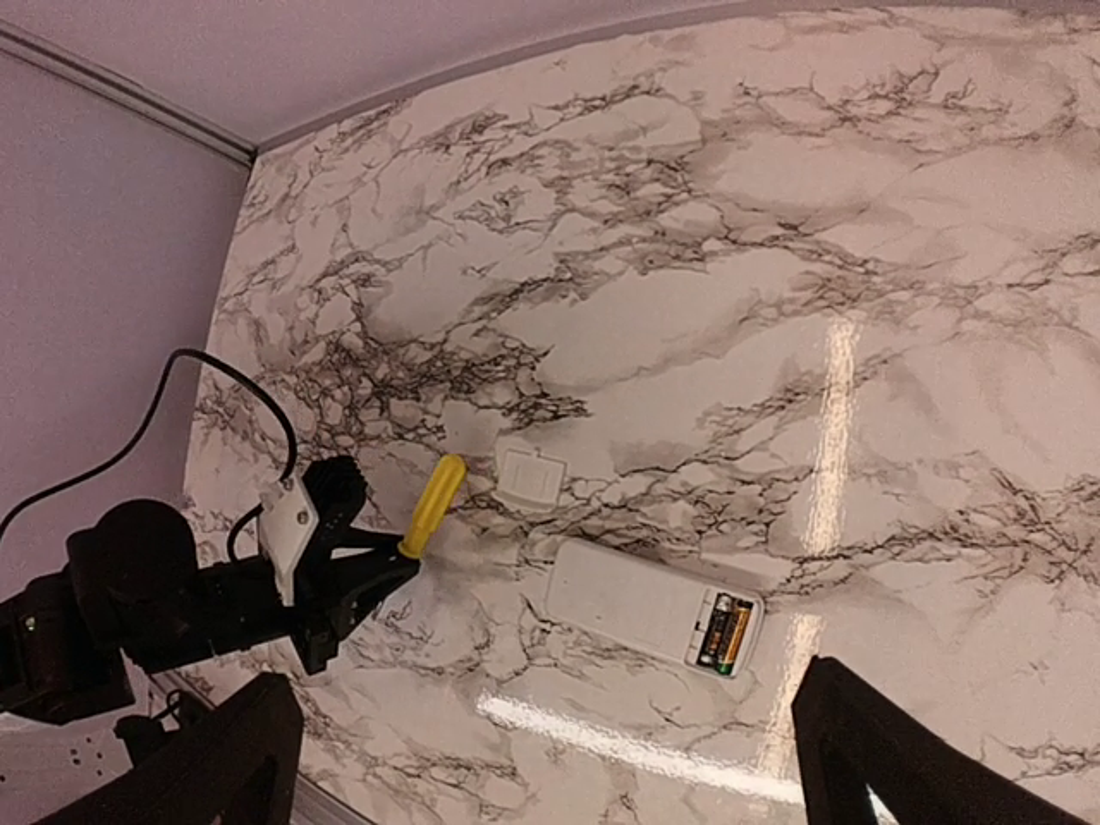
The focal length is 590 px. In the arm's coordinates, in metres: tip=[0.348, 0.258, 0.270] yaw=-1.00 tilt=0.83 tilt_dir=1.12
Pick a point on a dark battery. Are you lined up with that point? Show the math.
Dark battery: at (724, 605)
Going straight down, the gripper lands at: (767, 579)
Gap right in the image ≈ -0.023 m
Gap up in the image ≈ -0.013 m
Image right, in the arm's axes = (cos(yaw), sin(yaw)) = (cos(-1.00), sin(-1.00)) = (0.540, -0.841)
Image up, in the arm's axes = (-sin(yaw), cos(yaw)) = (0.841, 0.540)
Move = gap right · image right + gap up · image up = -0.023 · (0.540, -0.841) + (-0.013) · (0.841, 0.540) = (-0.023, 0.012) m
Goal = tip + move = (0.348, 0.258) + (-0.023, 0.012) = (0.325, 0.270) m
Length of the move = √((-0.023)² + 0.012²) = 0.026 m
Lined up (within 0.02 m)? 0.026 ≥ 0.02, so no
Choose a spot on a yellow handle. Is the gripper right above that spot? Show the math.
Yellow handle: at (449, 473)
Going straight down, the gripper lands at: (767, 579)
Gap right in the image ≈ -0.197 m
Gap up in the image ≈ 0.073 m
Image right, in the arm's axes = (cos(yaw), sin(yaw)) = (cos(-1.00), sin(-1.00)) = (0.540, -0.841)
Image up, in the arm's axes = (-sin(yaw), cos(yaw)) = (0.841, 0.540)
Move = gap right · image right + gap up · image up = -0.197 · (0.540, -0.841) + 0.073 · (0.841, 0.540) = (-0.045, 0.205) m
Goal = tip + move = (0.348, 0.258) + (-0.045, 0.205) = (0.303, 0.463) m
Length of the move = √((-0.045)² + 0.205²) = 0.210 m
Lined up (within 0.02 m)? 0.210 ≥ 0.02, so no
